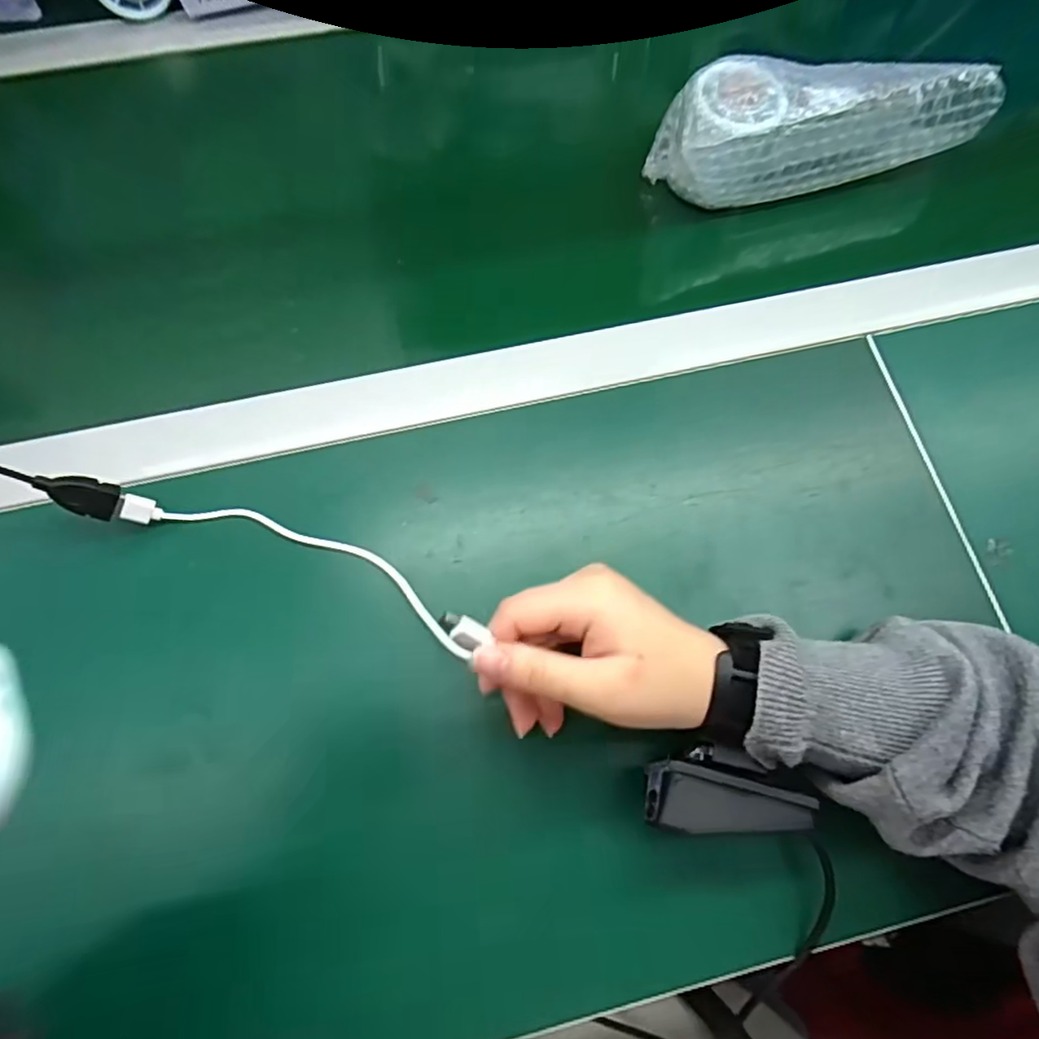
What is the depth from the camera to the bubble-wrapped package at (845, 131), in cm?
39.9
